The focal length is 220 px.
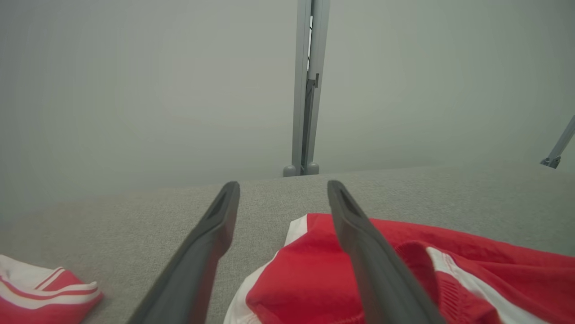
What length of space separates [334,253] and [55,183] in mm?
805

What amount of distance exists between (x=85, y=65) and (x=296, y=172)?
59.3cm

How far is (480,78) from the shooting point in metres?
0.64

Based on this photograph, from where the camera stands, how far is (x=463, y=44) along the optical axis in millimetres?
586

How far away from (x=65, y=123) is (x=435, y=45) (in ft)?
3.20

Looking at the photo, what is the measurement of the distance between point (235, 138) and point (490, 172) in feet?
1.94

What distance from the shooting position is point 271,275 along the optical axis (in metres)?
0.17

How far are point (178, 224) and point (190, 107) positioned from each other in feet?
1.24

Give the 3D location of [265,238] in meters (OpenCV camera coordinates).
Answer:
(-0.026, 0.077, 0.253)

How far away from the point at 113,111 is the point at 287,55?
0.45 m

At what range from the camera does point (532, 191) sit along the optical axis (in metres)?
0.36

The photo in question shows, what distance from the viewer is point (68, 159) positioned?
56.4 cm

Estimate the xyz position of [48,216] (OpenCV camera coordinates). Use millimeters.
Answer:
(-346, 65, 300)

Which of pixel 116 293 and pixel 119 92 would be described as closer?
pixel 116 293

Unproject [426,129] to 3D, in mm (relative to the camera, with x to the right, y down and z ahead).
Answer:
(446, -137, 706)

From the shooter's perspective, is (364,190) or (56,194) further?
(56,194)

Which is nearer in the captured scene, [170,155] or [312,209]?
[312,209]

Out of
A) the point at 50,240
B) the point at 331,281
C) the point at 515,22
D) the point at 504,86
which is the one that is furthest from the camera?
the point at 504,86

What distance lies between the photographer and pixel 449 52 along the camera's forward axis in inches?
23.34

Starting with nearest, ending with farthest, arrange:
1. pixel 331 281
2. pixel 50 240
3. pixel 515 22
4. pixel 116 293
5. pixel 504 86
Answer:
pixel 331 281 < pixel 116 293 < pixel 50 240 < pixel 515 22 < pixel 504 86

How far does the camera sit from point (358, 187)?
361 millimetres

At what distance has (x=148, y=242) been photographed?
0.25 metres

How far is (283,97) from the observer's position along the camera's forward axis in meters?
0.58
